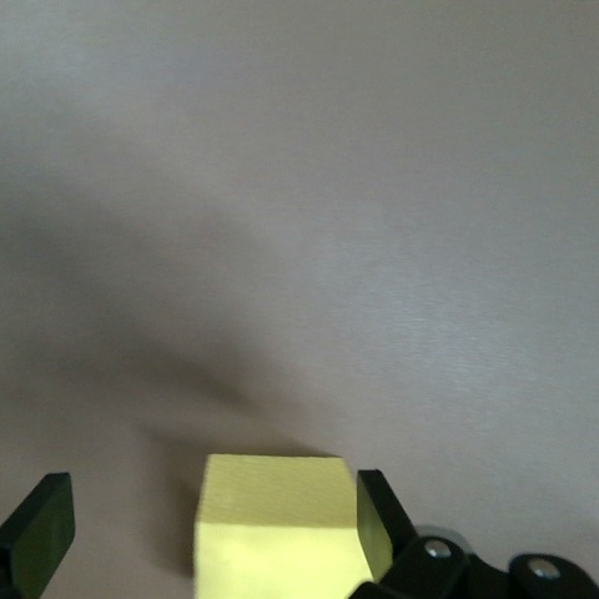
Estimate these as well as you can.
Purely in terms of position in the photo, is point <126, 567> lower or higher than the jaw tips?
lower
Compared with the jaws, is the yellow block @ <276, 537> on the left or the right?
right
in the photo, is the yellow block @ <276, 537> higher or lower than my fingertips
lower
